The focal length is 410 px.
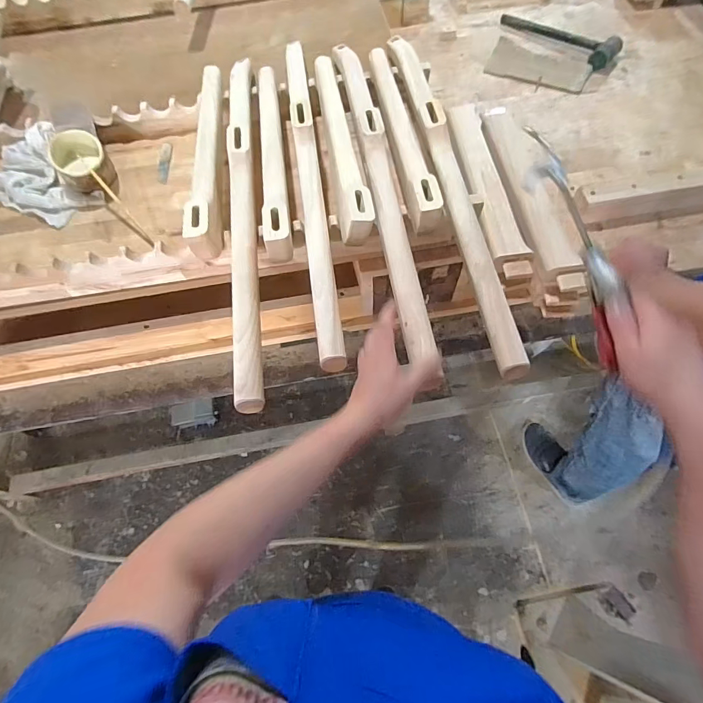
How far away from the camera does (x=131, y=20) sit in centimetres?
98.5

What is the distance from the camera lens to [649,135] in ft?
3.069

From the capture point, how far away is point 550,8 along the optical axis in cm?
112.8

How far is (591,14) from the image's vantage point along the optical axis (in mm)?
1175

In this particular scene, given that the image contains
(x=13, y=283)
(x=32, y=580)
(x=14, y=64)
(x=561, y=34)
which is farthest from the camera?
(x=32, y=580)

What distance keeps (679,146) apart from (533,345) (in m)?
0.766

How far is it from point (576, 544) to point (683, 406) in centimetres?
114.7

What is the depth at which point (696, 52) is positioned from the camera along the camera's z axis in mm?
1049

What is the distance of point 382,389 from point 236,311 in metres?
0.204

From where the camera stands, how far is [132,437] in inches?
59.25

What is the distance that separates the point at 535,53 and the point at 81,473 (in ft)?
5.680

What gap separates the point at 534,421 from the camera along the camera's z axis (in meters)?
1.433

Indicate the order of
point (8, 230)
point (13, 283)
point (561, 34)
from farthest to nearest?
point (561, 34), point (8, 230), point (13, 283)

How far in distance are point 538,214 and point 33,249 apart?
78.6 cm

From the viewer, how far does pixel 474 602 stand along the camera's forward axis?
3.917 feet

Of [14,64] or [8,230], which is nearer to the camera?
[8,230]

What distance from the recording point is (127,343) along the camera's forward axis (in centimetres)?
70.1

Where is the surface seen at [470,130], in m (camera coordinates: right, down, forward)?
(0.209, -0.389, 0.724)

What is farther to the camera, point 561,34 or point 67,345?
point 561,34

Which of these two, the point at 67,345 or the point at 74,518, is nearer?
the point at 67,345

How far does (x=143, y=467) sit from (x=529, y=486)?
1228mm

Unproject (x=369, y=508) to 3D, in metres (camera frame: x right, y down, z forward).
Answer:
(0.058, 0.506, 1.327)

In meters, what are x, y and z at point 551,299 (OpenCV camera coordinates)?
(0.297, -0.077, 0.609)
